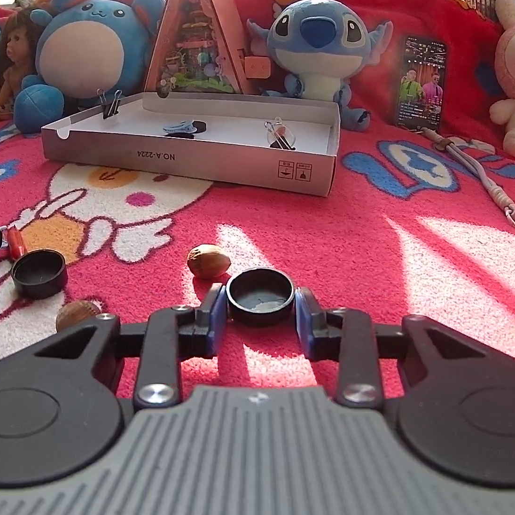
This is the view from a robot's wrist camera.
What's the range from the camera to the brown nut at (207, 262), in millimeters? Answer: 182 mm.
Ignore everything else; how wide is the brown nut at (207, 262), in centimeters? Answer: 2.1 cm.
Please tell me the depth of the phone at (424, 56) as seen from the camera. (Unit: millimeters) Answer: 477 mm.
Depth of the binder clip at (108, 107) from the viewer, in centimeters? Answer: 41.5 cm.
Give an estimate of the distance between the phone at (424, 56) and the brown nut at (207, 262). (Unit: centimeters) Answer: 49.4 cm.
